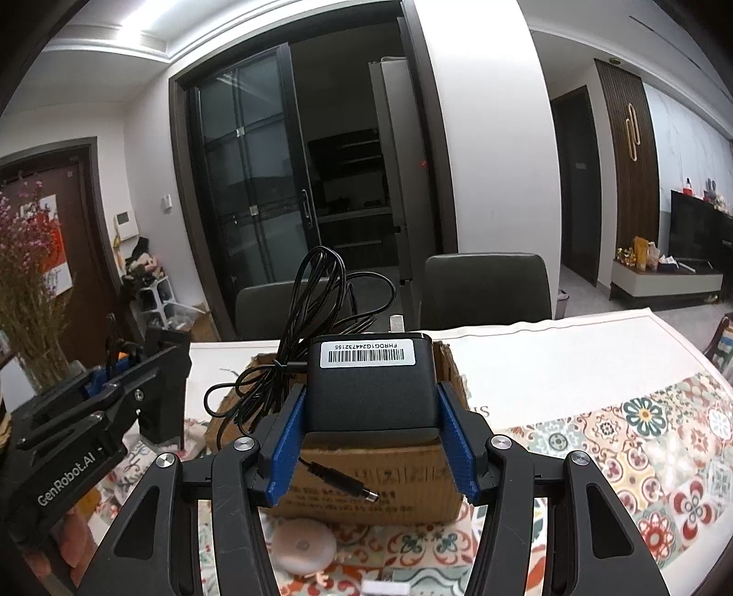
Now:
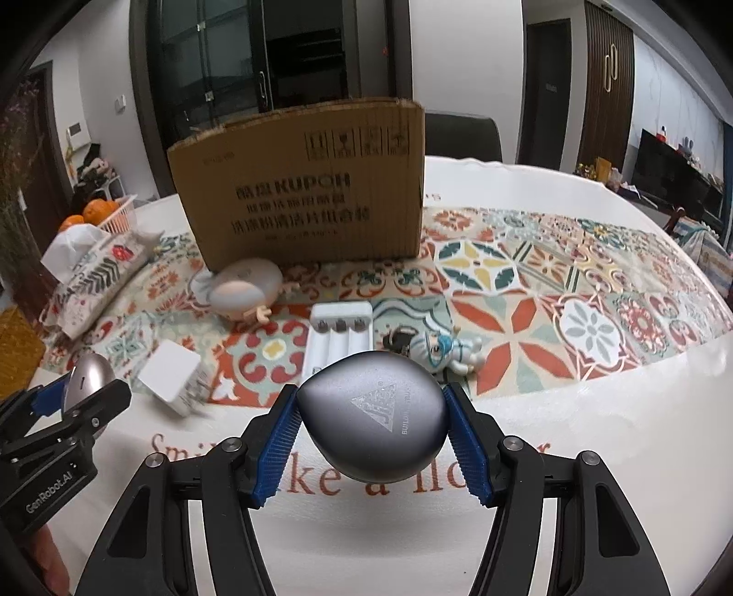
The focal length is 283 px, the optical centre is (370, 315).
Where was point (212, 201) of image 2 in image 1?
hidden
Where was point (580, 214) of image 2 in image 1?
[627, 392]
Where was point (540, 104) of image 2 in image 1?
[574, 187]
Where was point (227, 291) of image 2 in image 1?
[289, 561]
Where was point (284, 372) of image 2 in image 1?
out of view
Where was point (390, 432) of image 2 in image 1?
out of view
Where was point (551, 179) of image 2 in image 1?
[600, 335]
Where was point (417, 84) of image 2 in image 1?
[459, 202]
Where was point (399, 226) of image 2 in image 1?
[442, 510]
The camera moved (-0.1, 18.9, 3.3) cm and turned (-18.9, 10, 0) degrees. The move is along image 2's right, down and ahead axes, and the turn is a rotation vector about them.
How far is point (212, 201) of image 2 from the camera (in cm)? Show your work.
In image 1: hidden, so can't triangulate
Depth by eye: about 21.6 cm
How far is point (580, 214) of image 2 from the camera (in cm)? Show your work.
In image 1: (627, 392)
Lens distortion: too large to triangulate
Depth by eye: about 37.6 cm
